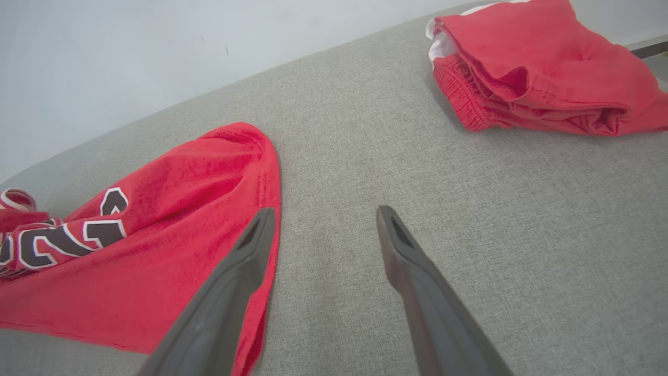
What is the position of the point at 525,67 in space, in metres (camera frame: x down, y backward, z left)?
(-0.087, -0.155, -0.117)

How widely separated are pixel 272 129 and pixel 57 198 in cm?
31.5

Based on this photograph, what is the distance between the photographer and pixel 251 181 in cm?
23.3

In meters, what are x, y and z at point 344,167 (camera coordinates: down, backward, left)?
(-0.036, -0.228, -0.007)

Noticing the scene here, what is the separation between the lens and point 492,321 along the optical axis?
0.485ft

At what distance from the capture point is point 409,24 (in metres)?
0.373

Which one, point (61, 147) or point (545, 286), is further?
point (61, 147)

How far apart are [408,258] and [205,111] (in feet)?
1.234

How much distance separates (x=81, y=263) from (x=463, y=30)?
384 mm

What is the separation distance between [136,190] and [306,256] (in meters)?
0.162

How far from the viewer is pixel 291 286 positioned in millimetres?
185

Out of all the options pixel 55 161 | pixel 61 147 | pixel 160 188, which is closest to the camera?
pixel 160 188

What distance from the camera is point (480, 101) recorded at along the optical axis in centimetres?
19.2

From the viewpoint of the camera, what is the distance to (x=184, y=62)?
527mm

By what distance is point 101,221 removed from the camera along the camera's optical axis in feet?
0.699

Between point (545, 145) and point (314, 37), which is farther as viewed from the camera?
point (314, 37)

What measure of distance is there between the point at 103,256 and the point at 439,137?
0.309 metres

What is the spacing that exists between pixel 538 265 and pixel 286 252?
0.557ft

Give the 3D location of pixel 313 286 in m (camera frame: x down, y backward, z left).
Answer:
(0.056, -0.182, 0.016)

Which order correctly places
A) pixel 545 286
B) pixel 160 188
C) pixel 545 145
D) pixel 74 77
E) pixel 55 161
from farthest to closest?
1. pixel 74 77
2. pixel 55 161
3. pixel 160 188
4. pixel 545 145
5. pixel 545 286

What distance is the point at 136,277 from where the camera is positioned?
8.33 inches

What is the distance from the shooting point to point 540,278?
6.04 inches

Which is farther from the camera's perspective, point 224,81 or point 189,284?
point 224,81
